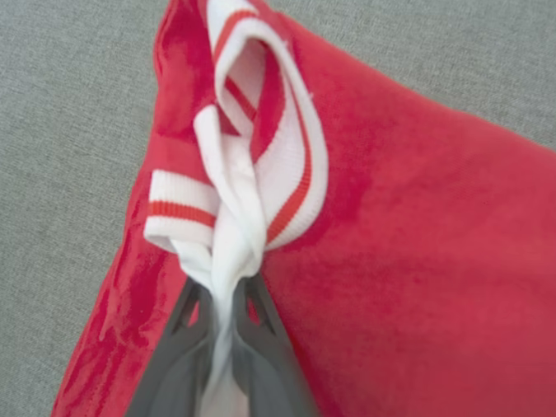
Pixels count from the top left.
<question>In this image, is the spot at pixel (464,53) over 20 inches away from the camera? (yes/no)</question>
<answer>no</answer>
<question>Tell me the distance from the viewpoint to the spot at pixel (348,1). Answer in inches.</question>
<answer>8.1 inches</answer>
<question>Is the spot at pixel (489,63) less than 3 inches away from where the picture was taken? (yes/no)</question>
<answer>no</answer>
<question>The spot at pixel (104,308) and the spot at pixel (551,2): how much farther off is the second one? Answer in inches.</question>
<answer>1.1 inches</answer>
<question>In this picture, how far from the camera is the spot at pixel (49,225)? Answer in inches.</question>
<answer>7.4 inches</answer>
<question>Depth estimate for the spot at pixel (523,132), please. Answer in inches.</question>
<answer>6.8 inches</answer>
